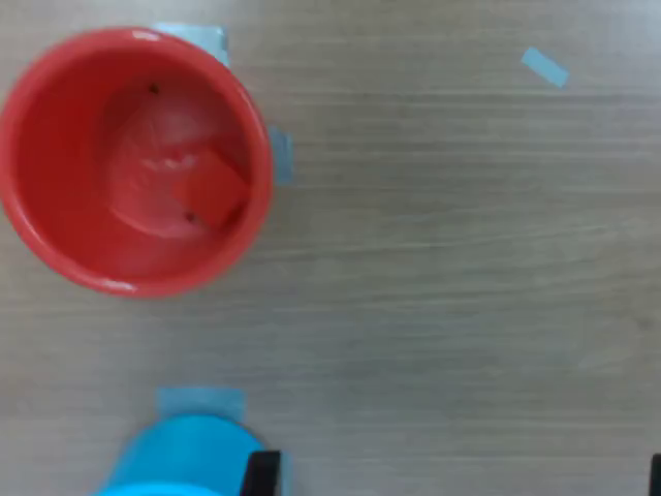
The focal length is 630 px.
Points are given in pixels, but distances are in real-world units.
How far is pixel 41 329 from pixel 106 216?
0.074m

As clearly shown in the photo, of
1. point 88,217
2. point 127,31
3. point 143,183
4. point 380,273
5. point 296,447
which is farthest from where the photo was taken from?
point 296,447

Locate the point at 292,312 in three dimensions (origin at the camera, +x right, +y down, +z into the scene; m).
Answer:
(-0.018, 0.031, 0.314)

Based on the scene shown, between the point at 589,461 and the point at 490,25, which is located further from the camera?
the point at 589,461

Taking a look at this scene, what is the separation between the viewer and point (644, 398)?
0.332 metres

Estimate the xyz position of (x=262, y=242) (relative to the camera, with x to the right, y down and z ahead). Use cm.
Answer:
(-3.2, -0.4, 30.5)

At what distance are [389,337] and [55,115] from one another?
0.182m

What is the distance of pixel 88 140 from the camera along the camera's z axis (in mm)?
274

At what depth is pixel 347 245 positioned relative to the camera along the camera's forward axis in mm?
306

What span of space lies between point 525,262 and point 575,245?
26 millimetres

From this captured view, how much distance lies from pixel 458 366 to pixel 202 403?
132mm

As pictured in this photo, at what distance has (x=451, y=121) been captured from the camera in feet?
0.962

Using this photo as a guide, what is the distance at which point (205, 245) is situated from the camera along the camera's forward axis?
270mm

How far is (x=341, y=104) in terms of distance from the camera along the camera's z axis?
0.290 m

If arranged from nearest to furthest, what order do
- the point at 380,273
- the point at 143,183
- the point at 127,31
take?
the point at 127,31, the point at 143,183, the point at 380,273

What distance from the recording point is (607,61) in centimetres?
28.9

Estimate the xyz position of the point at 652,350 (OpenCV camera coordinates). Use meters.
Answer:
(0.164, 0.051, 0.325)

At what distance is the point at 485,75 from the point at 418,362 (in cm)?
14.3

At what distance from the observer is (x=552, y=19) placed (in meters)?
0.284

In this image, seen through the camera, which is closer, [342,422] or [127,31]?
[127,31]

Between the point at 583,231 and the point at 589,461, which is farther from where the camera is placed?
the point at 589,461

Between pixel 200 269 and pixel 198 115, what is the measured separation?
3.33 inches

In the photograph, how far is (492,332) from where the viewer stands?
32.0cm
